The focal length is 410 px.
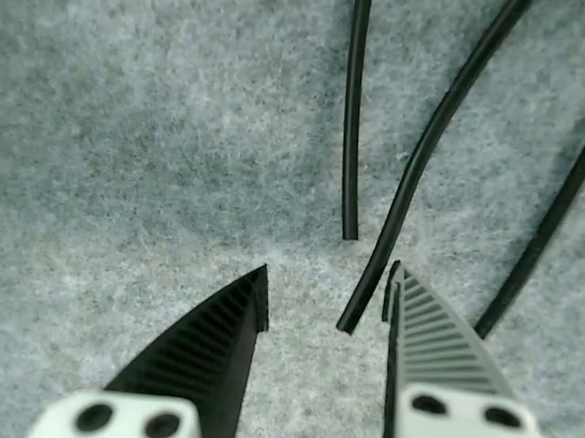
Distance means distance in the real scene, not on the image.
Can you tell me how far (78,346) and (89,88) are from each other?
0.303ft

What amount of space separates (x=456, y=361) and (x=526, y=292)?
7.4cm

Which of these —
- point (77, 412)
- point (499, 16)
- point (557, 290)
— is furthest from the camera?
point (557, 290)

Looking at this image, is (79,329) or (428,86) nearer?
(428,86)

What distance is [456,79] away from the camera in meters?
0.118

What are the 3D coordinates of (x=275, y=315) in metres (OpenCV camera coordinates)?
(-0.006, 0.034, 0.145)

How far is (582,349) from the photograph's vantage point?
0.477ft

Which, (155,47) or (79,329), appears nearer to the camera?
(155,47)

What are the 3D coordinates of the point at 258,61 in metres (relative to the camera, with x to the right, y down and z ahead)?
(-0.010, -0.045, 0.119)

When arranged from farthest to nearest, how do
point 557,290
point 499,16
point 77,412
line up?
point 557,290, point 499,16, point 77,412

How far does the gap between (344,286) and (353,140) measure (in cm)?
5.1

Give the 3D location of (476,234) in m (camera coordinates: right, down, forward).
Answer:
(0.059, 0.005, 0.133)

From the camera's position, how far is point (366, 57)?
118 millimetres

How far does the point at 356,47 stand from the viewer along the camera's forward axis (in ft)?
0.369

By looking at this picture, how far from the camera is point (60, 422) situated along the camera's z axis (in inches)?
2.58

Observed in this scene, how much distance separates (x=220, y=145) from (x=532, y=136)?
93mm

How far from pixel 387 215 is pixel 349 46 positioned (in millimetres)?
52

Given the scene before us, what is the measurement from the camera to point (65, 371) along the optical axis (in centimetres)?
15.6

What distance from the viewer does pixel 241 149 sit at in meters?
0.127

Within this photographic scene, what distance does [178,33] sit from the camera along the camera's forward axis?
11.7 centimetres

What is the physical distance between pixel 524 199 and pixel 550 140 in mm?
19

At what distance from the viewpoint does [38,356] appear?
0.154 meters

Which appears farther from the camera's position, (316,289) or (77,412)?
(316,289)
